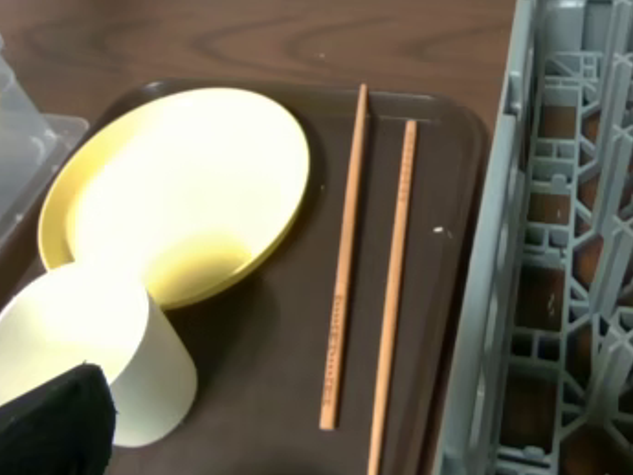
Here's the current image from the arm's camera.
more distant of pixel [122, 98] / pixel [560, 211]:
pixel [122, 98]
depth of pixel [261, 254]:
37.0 cm
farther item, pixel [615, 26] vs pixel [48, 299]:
pixel [615, 26]
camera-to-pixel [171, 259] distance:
39.9 cm
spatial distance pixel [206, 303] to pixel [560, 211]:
22.0 cm
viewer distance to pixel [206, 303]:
37.5 cm
